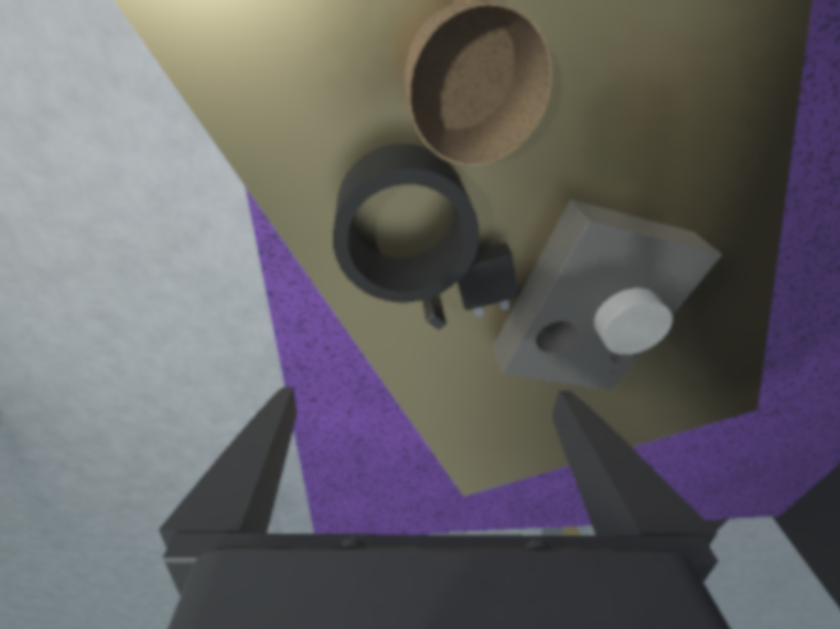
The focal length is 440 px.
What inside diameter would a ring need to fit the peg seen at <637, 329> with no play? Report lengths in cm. About 5.0 centimeters
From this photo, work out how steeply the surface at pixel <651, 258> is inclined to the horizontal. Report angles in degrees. About 0°
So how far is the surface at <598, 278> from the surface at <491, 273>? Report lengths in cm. About 7.9 centimeters
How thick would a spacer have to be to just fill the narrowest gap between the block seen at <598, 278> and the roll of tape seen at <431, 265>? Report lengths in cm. About 7.1 centimeters
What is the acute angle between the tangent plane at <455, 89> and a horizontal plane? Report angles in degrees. About 0°
